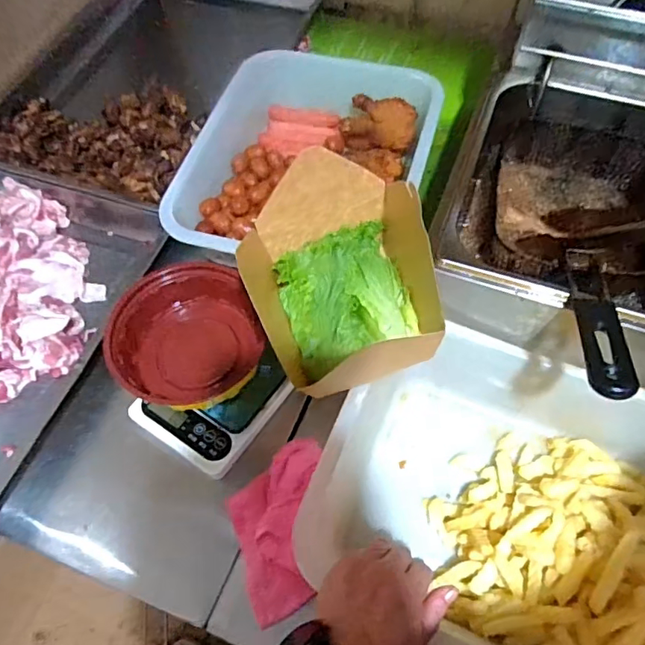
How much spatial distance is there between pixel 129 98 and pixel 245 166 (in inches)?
10.73

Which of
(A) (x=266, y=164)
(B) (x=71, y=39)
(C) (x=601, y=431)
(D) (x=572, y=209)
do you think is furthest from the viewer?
(B) (x=71, y=39)

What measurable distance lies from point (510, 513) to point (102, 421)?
46.2 cm

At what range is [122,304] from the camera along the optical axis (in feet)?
1.920

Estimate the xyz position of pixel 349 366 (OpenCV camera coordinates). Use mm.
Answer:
(26, 43, 515)

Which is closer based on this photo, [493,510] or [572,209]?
[493,510]

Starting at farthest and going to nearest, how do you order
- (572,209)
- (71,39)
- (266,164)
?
(71,39) > (266,164) > (572,209)

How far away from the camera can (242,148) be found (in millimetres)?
793

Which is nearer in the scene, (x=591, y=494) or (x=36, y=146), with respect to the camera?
(x=591, y=494)

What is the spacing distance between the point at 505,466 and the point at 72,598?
46.55 inches

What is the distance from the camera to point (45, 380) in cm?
61.6

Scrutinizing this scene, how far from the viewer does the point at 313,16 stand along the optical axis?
996 millimetres

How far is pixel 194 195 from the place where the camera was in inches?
27.45

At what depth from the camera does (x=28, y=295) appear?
669mm

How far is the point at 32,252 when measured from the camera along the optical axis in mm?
695

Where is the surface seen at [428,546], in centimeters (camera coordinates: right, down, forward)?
(10.8, 22.9, 52.8)

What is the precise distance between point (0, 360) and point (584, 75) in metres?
0.779

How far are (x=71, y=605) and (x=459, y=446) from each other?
3.762 feet

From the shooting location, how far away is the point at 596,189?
27.56 inches

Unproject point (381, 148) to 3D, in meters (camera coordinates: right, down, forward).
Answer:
(0.084, -0.245, 0.773)

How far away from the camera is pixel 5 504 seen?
0.537 meters

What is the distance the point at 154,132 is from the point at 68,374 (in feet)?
1.297
